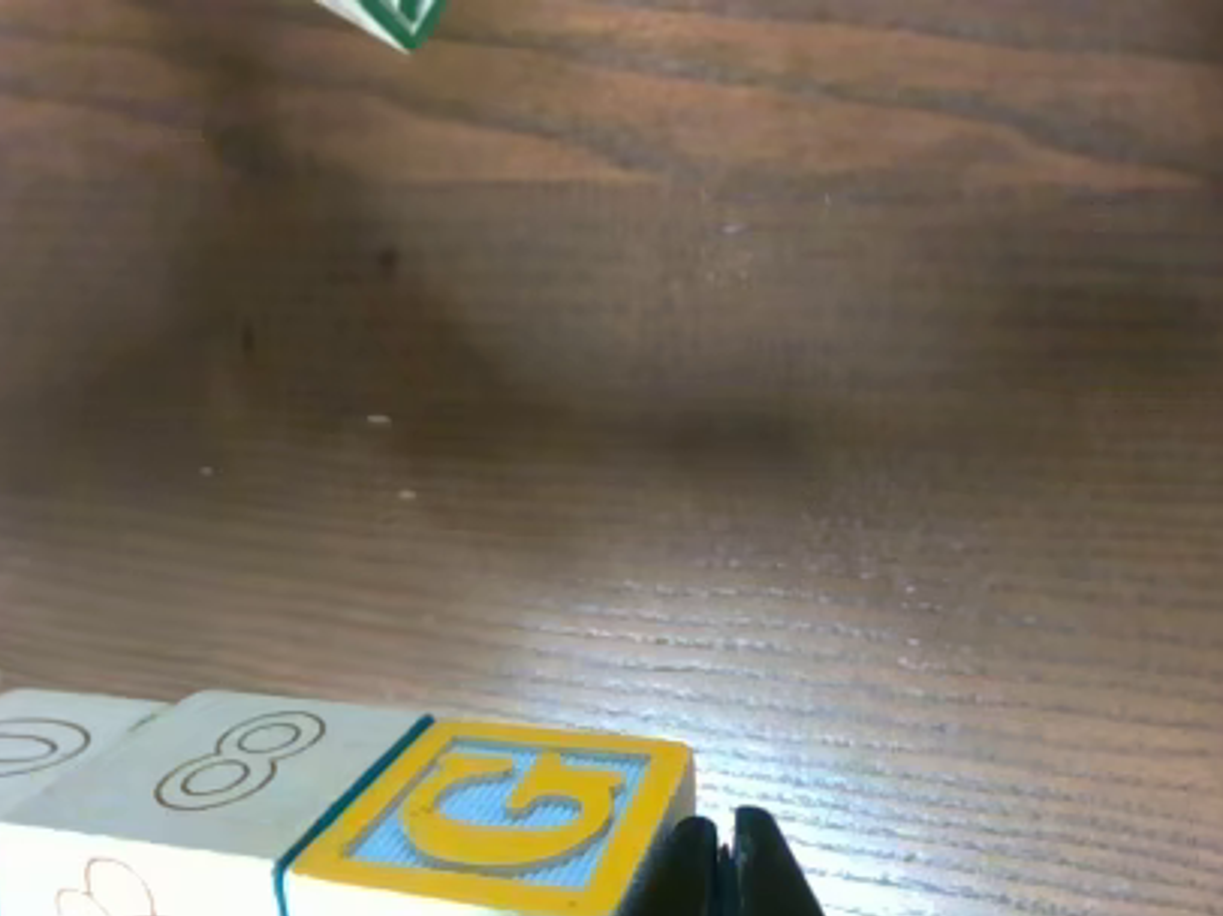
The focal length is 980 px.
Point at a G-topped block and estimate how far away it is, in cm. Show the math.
Pixel: (453, 890)
Edges: (287, 902), (619, 902)
Size in pixels = 619 − 287 = 332 px
Physical size ≈ 2.8 cm
Depth = focal length × physical size ÷ size in pixels = 980 × 2.8 ÷ 332 = 8.3 cm
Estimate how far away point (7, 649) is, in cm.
23.1
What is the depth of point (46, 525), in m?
0.23
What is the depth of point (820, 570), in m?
0.19
